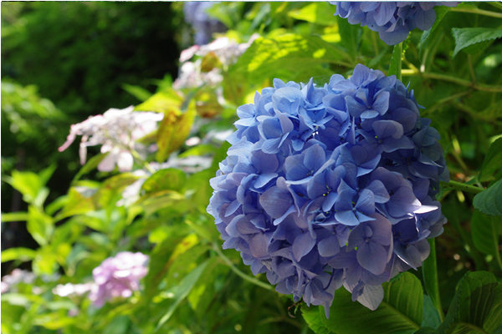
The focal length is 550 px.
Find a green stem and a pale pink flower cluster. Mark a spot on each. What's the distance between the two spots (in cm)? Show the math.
Green stem: at (432, 279), depth ≈ 43.6 cm
Pale pink flower cluster: at (114, 135), depth ≈ 65.3 cm
Gap in the image plane ≈ 33.0 cm
Depth gap = 65.3 − 43.6 = 21.7 cm
Straight-line distance = √(gap in the image plane² + depth gap²) = √(33.0² + 21.7²) = 39.5 cm
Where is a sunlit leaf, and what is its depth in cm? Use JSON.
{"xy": [182, 291], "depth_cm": 58.3}
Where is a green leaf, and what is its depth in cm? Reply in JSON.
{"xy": [288, 58], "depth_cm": 53.2}
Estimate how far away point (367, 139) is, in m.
0.356
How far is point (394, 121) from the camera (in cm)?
35.4
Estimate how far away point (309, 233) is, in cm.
34.3
